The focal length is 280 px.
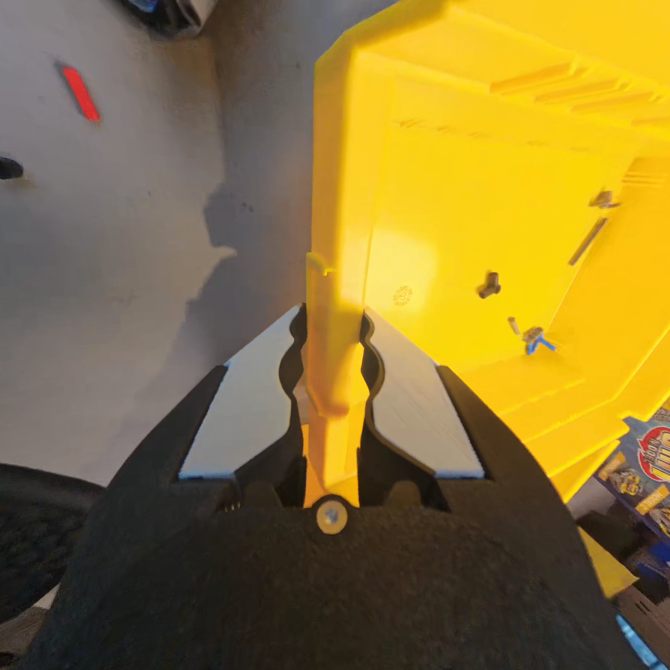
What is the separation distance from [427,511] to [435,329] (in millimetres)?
176

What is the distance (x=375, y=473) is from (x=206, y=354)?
0.155 meters

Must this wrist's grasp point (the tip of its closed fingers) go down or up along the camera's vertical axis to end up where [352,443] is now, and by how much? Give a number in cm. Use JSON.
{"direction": "down", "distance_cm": 8.1}

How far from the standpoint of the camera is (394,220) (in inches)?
5.98

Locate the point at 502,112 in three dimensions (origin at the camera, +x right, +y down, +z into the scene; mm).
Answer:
(73, -96, 122)

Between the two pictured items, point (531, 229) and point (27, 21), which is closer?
point (27, 21)

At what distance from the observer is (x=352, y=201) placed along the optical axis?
93mm

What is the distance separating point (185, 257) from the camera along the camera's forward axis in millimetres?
158

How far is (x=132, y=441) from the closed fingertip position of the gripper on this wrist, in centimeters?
18.6

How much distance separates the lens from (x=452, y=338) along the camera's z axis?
0.750ft

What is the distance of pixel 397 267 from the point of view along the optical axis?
6.64 inches

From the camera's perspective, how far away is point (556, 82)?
9.3 centimetres

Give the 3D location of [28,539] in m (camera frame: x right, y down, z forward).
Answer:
(-0.217, 0.145, 0.199)

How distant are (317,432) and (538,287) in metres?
0.226

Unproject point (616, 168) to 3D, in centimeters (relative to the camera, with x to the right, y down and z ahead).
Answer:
(20.9, -12.4, 20.9)

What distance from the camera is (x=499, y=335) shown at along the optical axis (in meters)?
0.254

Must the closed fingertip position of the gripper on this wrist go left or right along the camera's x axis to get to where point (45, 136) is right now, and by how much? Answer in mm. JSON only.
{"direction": "left", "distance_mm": 122}

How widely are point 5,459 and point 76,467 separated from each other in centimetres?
3.8

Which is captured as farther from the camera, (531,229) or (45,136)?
(531,229)

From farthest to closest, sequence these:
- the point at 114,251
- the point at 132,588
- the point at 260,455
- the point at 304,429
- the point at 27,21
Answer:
the point at 304,429 → the point at 114,251 → the point at 27,21 → the point at 260,455 → the point at 132,588

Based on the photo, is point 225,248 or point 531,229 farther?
point 531,229

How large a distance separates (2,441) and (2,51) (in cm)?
20.6

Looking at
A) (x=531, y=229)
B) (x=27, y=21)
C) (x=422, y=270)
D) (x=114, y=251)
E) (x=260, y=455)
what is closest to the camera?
(x=260, y=455)

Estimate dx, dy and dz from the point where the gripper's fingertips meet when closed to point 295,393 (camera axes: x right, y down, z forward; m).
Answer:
(-0.033, 0.063, 0.084)

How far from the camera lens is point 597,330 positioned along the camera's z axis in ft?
0.848

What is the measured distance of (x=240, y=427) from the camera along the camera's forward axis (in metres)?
0.073

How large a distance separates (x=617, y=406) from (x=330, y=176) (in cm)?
31.7
